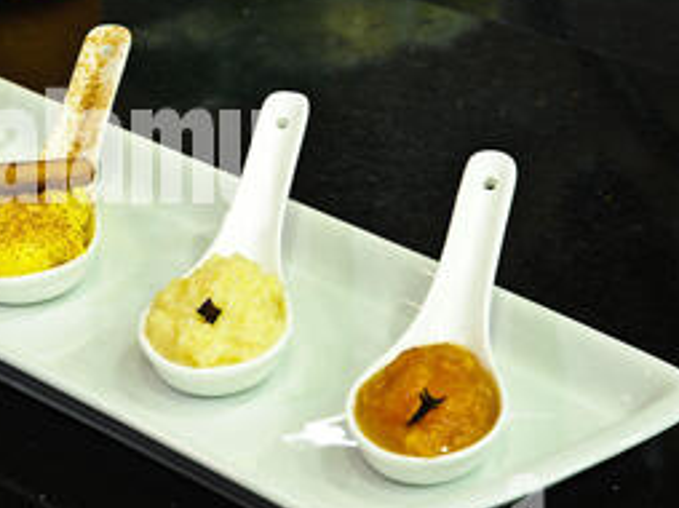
Query: I want to know how far the white ceramic spoon at (455, 314) is from the camera.
Result: Depth: 35.5 in.
Query: is the spot at pixel (129, 161) more distant from the lens than the yellow jelly dessert at (429, 402)
Result: Yes.
Query: Measure the white ceramic spoon at (455, 314) to the yellow jelly dessert at (429, 402), straight line.
Result: Looks like 2.2 in.
Query: Give the depth of the yellow crumb dessert at (217, 314) relative to the camera.
Result: Around 34.6 in.
Query: Between the yellow crumb dessert at (217, 314) and the spot at pixel (129, 161), what's the distance?
Result: Approximately 5.4 in.
Query: Roughly how far is the spot at pixel (81, 351) from the spot at pixel (25, 132) in the actual scene?
Result: That's roughly 6.0 in.
Query: Please report the distance between the lens and the spot at pixel (25, 132).
Result: Around 41.1 in.
Query: Please report the distance between the lens and the spot at pixel (121, 177).
Result: That's 39.5 in.
